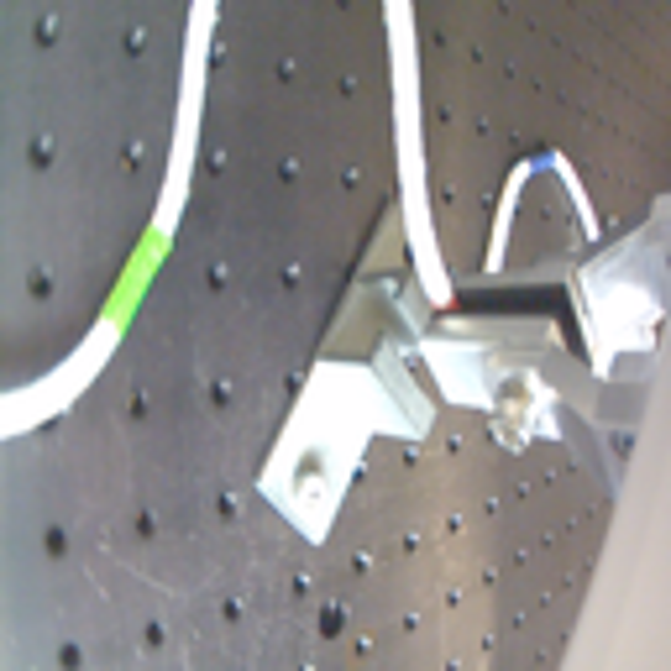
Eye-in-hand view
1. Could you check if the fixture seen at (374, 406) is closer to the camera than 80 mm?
No
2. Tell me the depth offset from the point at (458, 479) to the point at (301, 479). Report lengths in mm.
-53 mm
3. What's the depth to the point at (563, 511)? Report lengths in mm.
271 mm
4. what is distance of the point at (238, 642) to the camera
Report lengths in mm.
157 mm
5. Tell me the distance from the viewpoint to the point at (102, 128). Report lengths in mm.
133 mm
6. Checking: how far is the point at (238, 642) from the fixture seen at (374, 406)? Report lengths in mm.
69 mm
